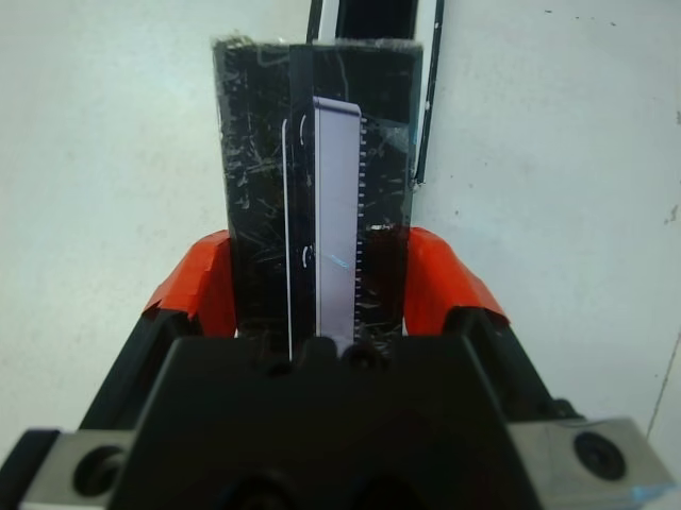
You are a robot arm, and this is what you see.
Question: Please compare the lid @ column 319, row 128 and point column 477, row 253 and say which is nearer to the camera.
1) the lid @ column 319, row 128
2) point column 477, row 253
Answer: 1) the lid @ column 319, row 128

